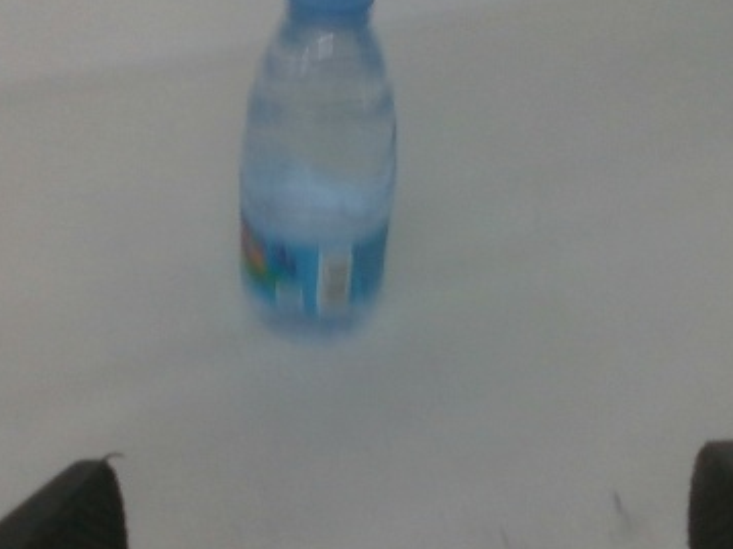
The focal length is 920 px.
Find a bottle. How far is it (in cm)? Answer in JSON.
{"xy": [321, 109], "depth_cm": 33.3}
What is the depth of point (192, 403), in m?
0.392
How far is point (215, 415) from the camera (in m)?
0.388
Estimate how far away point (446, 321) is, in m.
0.445
